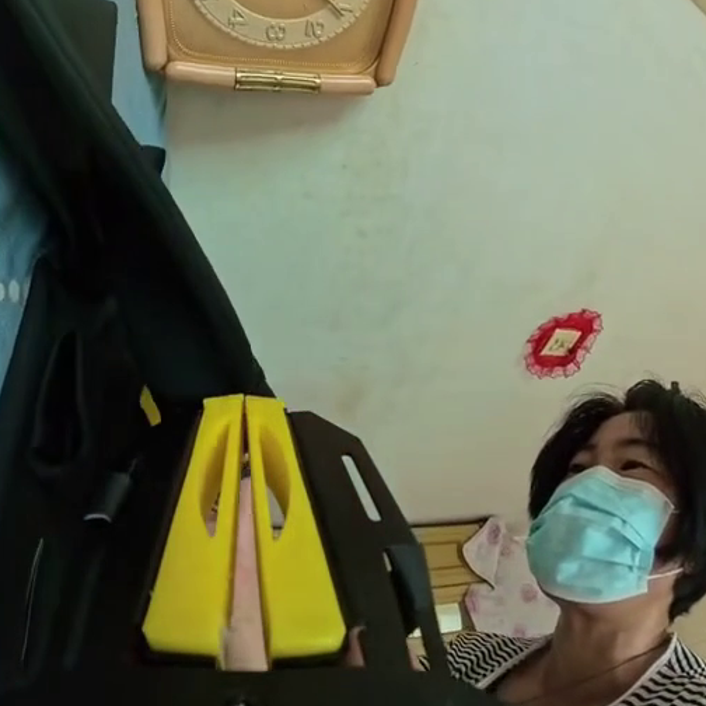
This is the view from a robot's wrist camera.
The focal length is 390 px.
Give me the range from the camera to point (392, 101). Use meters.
~0.506 m.
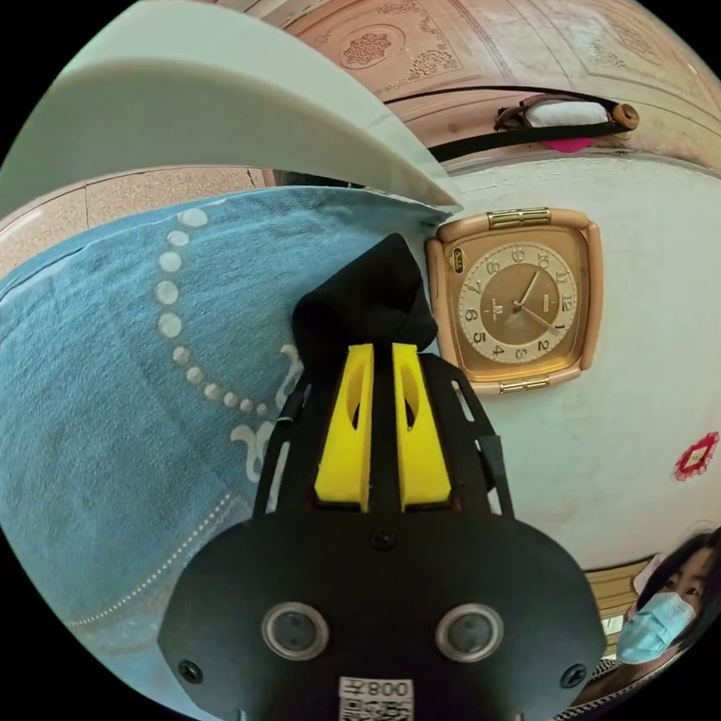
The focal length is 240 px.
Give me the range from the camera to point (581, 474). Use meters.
~0.499 m.
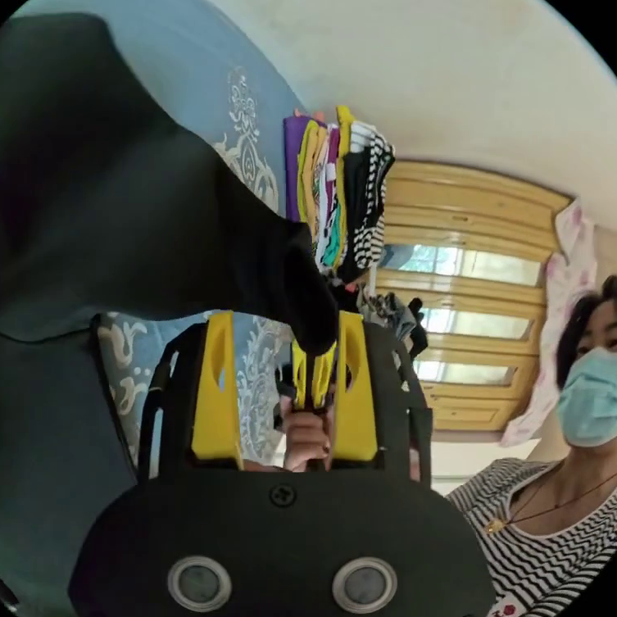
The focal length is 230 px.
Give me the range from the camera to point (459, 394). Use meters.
~1.724 m.
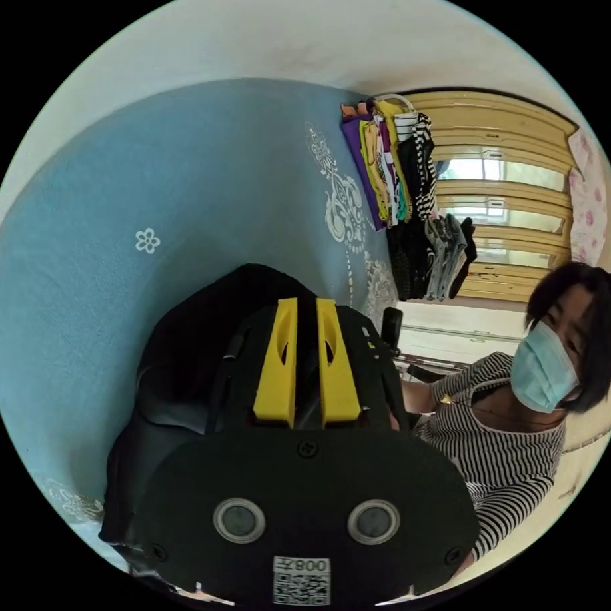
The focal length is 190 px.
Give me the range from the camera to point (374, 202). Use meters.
~0.582 m.
